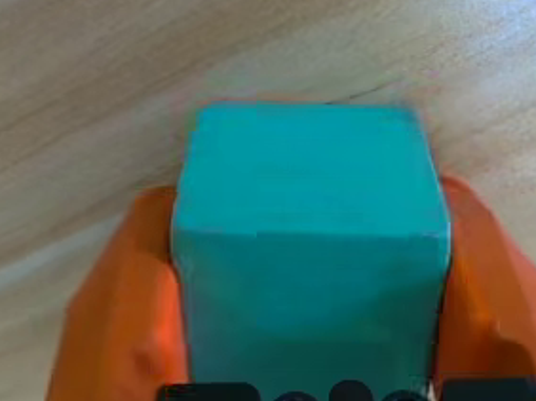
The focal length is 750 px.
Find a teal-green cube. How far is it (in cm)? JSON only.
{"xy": [308, 219], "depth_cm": 11.0}
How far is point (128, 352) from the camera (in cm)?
9.7
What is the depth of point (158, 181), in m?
0.153
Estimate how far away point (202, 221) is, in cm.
11.0
